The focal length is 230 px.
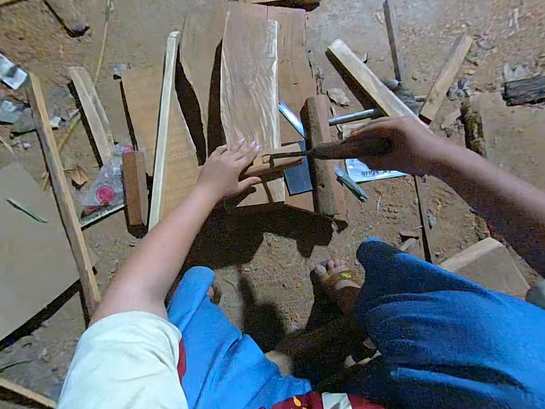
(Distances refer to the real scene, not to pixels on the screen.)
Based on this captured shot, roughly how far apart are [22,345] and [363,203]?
3.030 ft

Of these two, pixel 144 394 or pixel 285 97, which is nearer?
pixel 144 394

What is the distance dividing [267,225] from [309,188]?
0.154 m

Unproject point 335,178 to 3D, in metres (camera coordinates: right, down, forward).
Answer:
(0.154, -0.063, 0.571)

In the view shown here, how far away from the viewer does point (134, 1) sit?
2.153 feet

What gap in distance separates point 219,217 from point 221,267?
0.133 metres

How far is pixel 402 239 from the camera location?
64.1cm

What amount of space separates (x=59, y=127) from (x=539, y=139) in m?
1.290

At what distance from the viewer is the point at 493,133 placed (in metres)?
0.653

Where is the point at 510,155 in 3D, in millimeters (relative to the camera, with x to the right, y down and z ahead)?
(663, -135, 651)

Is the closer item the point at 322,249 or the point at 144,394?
the point at 144,394

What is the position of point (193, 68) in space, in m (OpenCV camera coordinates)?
(-0.200, -0.342, 0.589)

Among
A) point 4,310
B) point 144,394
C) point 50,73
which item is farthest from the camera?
point 50,73

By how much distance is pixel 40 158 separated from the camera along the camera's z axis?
2.025 feet

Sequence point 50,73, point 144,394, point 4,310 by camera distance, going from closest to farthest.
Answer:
1. point 144,394
2. point 4,310
3. point 50,73

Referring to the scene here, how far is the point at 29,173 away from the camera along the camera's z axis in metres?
0.607

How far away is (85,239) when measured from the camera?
1.918 ft

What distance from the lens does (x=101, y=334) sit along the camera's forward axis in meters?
0.216

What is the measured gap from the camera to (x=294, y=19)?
617 millimetres

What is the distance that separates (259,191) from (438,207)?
1.686ft

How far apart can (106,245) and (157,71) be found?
485 millimetres

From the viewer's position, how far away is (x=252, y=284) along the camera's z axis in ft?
2.058

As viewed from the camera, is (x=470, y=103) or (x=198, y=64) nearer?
(x=198, y=64)
